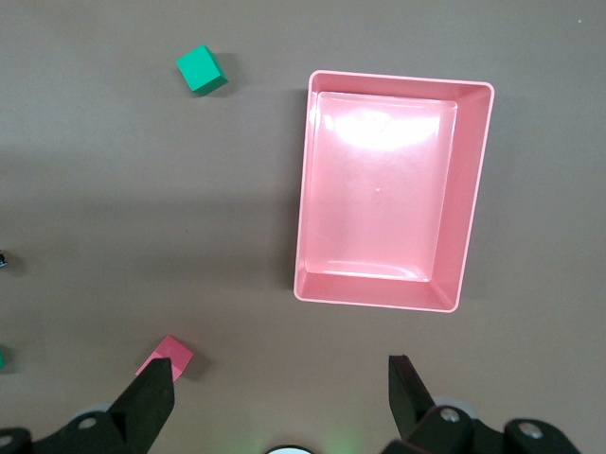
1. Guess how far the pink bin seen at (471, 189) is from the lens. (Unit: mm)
~512mm
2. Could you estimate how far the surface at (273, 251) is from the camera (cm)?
~62.9cm
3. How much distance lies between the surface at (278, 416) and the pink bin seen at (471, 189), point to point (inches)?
~21.2in
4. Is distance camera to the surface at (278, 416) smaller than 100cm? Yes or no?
yes
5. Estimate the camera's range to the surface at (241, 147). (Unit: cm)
~59.3cm
